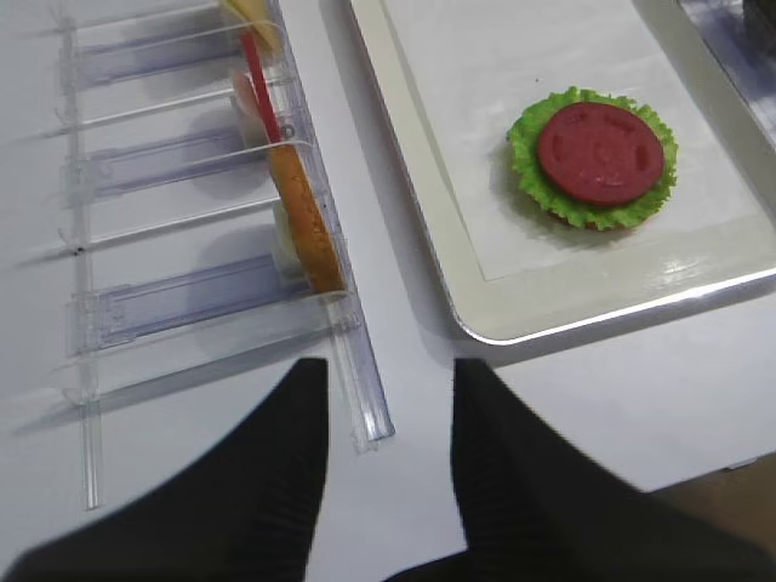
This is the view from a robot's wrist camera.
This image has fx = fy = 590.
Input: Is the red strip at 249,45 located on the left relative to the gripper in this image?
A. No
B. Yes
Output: B.
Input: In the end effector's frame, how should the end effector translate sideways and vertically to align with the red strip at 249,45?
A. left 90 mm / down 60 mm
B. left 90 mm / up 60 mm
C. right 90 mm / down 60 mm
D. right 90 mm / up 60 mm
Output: B.
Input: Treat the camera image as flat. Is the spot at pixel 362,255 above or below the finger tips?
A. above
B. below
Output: A.
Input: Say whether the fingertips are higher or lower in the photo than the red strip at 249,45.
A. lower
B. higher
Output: A.
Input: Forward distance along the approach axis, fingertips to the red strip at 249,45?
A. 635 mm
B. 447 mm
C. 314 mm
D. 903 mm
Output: C.
